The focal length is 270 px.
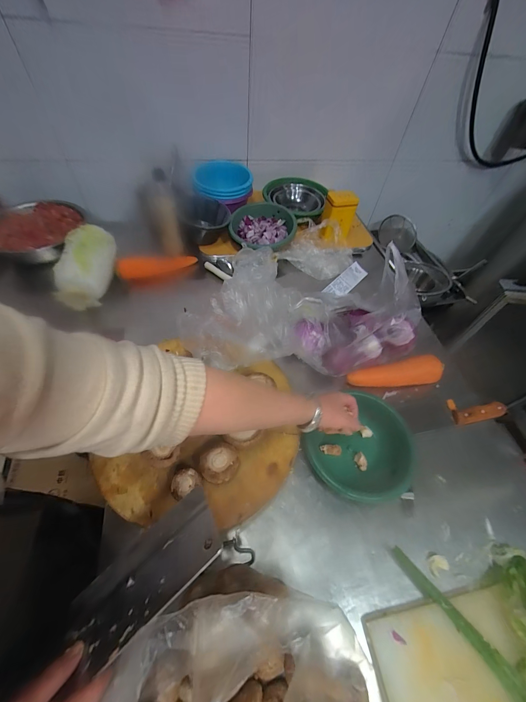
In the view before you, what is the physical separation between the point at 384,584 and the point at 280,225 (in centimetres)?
89.5

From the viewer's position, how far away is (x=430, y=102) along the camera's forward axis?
95.0cm

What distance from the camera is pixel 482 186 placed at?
126.8 cm

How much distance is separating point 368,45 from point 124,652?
4.014 feet

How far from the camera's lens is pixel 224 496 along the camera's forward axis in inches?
16.84

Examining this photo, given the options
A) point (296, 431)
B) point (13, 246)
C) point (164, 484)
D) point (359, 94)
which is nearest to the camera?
point (164, 484)

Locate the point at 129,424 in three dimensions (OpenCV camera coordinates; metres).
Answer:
(-0.118, 0.065, 0.243)

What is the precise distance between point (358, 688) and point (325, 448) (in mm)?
296

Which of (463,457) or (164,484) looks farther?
(463,457)

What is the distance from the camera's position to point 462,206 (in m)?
1.34

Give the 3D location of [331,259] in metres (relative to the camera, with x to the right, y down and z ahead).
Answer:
(0.212, -0.282, 0.851)

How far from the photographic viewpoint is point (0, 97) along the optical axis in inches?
31.15

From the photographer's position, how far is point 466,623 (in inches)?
15.44

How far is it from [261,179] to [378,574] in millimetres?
1216

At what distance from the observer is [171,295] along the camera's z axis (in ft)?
2.51

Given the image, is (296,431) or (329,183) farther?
(329,183)

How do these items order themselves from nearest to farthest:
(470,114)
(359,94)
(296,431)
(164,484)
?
(164,484), (296,431), (359,94), (470,114)

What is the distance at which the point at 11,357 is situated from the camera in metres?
0.17

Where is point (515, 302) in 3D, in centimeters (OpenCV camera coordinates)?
(72.4, -14.0, 78.9)

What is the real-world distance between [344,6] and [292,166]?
0.51 meters

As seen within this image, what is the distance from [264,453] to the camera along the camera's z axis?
47.0 centimetres

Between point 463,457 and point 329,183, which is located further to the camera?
point 329,183

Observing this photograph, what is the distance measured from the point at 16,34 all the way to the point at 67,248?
508 millimetres
